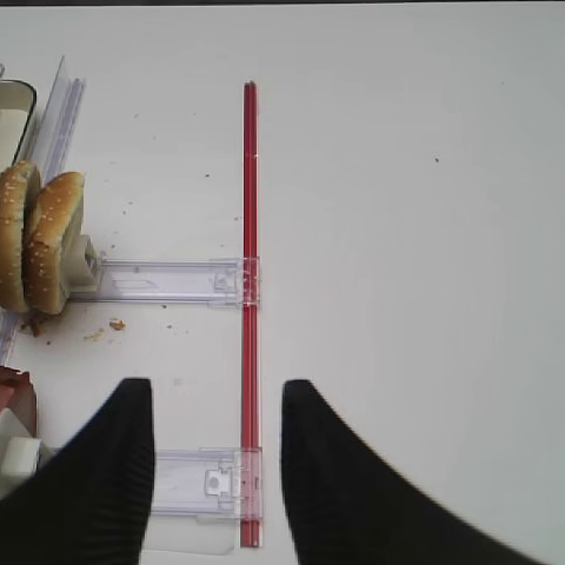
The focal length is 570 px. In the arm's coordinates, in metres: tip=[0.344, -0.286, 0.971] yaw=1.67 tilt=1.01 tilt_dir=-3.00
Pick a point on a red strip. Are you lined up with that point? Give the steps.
Red strip: pixel (248, 236)
Where the gripper would land, going straight down: (243, 561)
Gap right in the image: about 0.009 m
Gap up in the image: about 0.214 m
Image right, in the arm's axes = (cos(yaw), sin(yaw)) = (cos(1.67), sin(1.67)) = (-0.099, 0.995)
Image up, in the arm's axes = (-sin(yaw), cos(yaw)) = (-0.995, -0.099)
Move = gap right * image right + gap up * image up = 0.009 * (-0.099, 0.995) + 0.214 * (-0.995, -0.099) = (-0.214, -0.012) m
Goal = tip + move = (0.344, -0.286) + (-0.214, -0.012) = (0.130, -0.298) m
Length of the move = sqrt((-0.214)^2 + (-0.012)^2) = 0.214 m
Lined up (within 0.02 m)? 0.214 >= 0.02, so no
